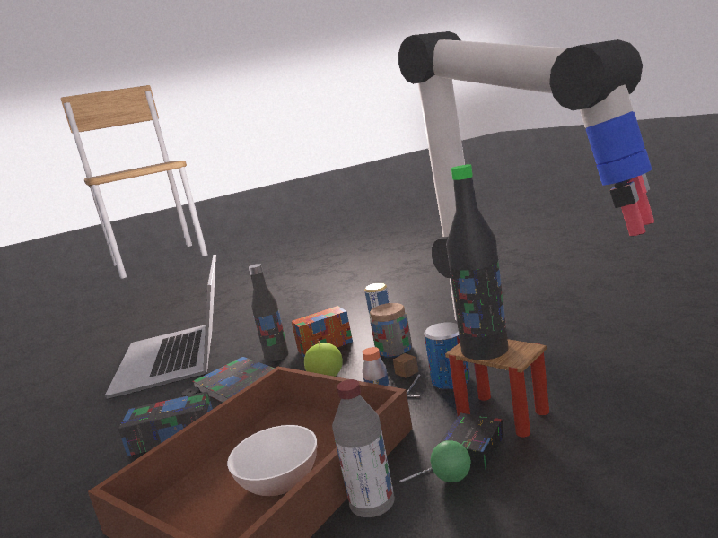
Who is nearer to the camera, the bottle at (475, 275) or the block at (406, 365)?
The bottle is nearer the lens.
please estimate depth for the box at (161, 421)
100.9cm or so.
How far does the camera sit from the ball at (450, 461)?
That's 76.3cm.
